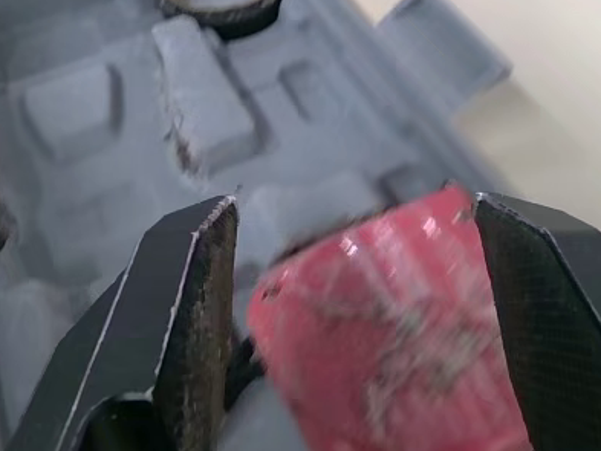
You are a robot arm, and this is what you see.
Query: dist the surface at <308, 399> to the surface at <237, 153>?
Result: 7.8 cm
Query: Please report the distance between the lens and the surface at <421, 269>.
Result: 12.2 cm
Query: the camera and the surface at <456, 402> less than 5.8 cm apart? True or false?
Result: False
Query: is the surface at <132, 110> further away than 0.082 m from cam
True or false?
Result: True
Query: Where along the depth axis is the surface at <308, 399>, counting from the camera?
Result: 11.1 cm
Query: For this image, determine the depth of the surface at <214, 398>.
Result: 8.3 cm
